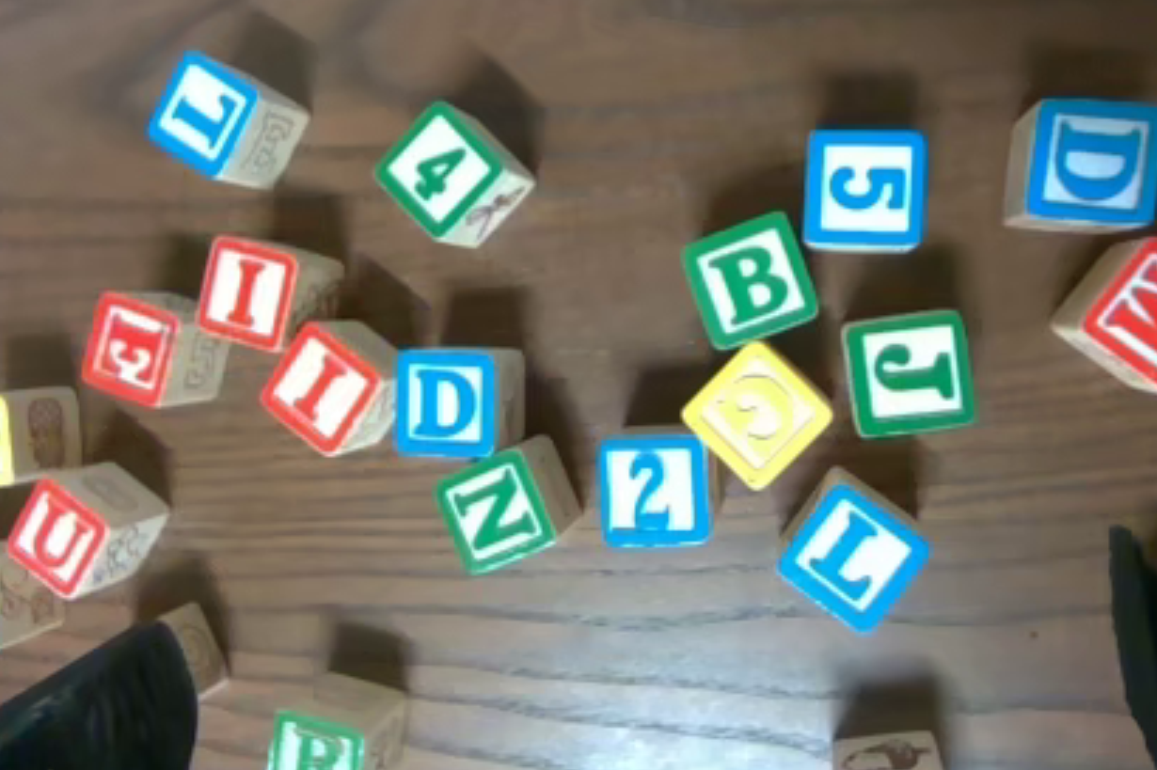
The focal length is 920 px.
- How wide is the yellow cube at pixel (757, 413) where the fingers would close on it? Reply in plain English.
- It measures about 0.031 metres.
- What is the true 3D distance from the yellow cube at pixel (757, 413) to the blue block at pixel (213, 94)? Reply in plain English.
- roughly 0.189 metres
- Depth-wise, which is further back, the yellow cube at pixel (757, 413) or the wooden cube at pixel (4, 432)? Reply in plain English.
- I'd go with the wooden cube.
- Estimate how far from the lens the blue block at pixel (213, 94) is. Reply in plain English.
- Looks like 0.277 metres.
